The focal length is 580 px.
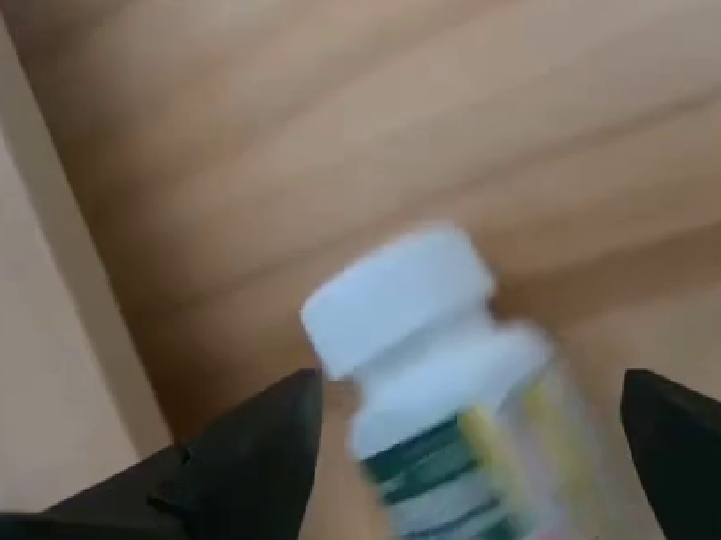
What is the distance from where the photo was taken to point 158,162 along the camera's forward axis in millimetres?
197

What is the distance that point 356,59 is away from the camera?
0.157 m

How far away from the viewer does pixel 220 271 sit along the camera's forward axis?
0.194 m

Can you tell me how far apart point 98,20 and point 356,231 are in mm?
113

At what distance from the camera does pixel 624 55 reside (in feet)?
0.407

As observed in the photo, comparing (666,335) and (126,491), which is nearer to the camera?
(126,491)

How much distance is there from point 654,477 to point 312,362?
0.113 m

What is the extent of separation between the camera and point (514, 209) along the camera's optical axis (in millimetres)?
142

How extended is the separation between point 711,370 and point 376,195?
9.6cm

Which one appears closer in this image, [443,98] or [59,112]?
[443,98]

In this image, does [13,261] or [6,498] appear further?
[6,498]

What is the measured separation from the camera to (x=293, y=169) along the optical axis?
173 mm

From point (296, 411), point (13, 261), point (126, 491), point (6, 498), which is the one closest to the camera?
point (126, 491)

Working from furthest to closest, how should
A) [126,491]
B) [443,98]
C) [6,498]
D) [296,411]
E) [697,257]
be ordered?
[6,498] > [443,98] > [697,257] > [296,411] > [126,491]

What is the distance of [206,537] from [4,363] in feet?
0.487

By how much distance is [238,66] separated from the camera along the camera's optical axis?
17.6 cm

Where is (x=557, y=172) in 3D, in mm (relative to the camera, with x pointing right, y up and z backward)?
(48, 24, -136)

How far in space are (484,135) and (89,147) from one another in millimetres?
142

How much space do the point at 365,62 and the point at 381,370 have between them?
0.282ft

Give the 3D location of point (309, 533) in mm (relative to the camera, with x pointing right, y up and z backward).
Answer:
(-17, -91, -197)

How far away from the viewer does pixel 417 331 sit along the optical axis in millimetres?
110

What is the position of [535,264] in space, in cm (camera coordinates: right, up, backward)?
(4.4, 0.1, -14.2)

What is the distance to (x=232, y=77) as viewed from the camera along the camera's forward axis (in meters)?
0.177
